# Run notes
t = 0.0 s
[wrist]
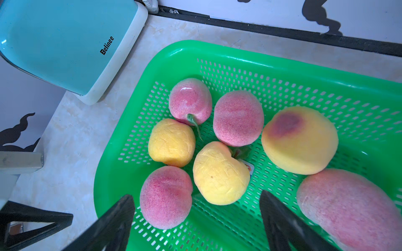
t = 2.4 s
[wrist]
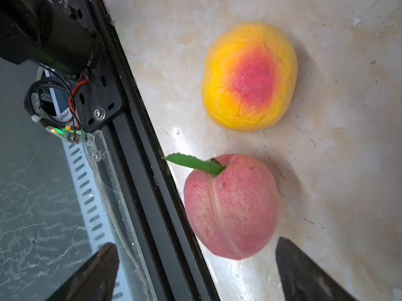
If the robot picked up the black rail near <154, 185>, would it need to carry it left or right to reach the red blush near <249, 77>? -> right
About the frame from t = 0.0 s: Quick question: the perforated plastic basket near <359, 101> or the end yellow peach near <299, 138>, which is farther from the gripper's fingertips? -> perforated plastic basket
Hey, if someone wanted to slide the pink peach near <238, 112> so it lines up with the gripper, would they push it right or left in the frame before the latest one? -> left
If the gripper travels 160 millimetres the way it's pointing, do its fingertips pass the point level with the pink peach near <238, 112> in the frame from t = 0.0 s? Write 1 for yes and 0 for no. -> 1
